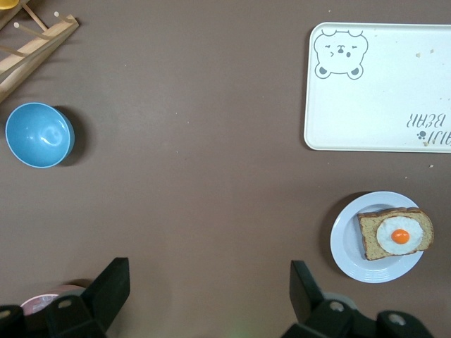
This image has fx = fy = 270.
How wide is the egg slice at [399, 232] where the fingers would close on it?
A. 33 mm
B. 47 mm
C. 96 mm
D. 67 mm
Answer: C. 96 mm
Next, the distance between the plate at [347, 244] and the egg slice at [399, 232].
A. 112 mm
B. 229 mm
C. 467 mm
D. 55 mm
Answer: A. 112 mm
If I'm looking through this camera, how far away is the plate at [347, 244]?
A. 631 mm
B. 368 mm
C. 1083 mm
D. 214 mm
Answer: A. 631 mm
